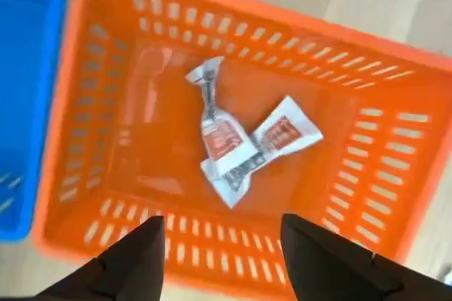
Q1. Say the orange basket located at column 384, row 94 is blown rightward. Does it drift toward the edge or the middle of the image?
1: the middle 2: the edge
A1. 2

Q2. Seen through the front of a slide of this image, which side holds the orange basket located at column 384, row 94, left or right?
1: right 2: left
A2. 1

